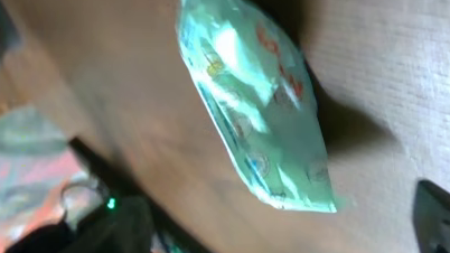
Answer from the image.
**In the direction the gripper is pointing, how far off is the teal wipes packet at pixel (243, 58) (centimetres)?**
4.8 centimeters

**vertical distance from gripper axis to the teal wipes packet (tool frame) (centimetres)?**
up 2.6 centimeters

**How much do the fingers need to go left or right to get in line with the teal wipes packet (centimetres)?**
left 1.0 centimeters

